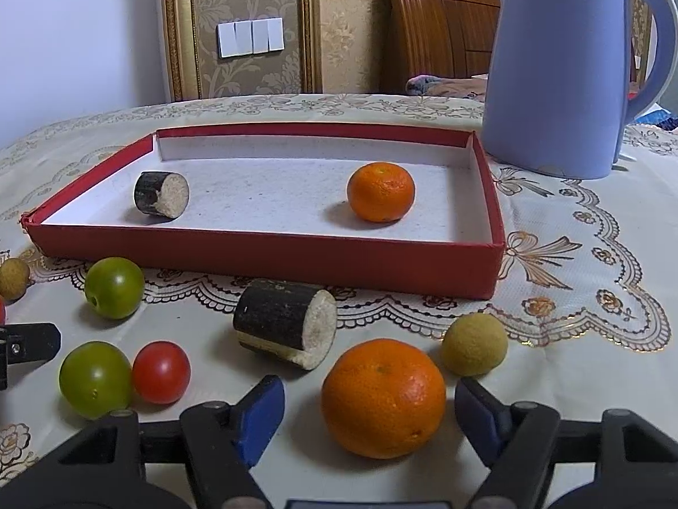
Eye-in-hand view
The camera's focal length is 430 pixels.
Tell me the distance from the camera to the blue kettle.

34.7 cm.

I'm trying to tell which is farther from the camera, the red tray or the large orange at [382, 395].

The red tray.

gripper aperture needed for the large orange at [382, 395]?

4.2 cm.

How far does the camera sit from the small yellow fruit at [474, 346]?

16.9 cm.

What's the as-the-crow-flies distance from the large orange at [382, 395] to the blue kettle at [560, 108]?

34.0 cm.

